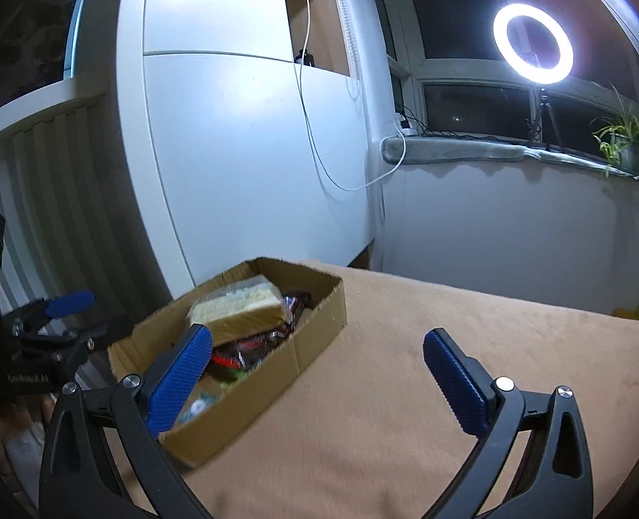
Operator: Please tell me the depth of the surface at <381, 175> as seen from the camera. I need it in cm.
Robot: Looks like 71.8 cm.
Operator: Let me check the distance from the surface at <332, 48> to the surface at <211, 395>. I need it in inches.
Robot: They're about 34.3 in apart.
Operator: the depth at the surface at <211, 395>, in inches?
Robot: The camera is 8.5 in from the surface at <211, 395>.
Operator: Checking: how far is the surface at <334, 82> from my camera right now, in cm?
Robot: I'd say 51.1 cm.
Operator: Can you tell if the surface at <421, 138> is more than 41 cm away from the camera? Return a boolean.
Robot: True
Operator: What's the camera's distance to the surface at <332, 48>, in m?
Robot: 0.580 m.
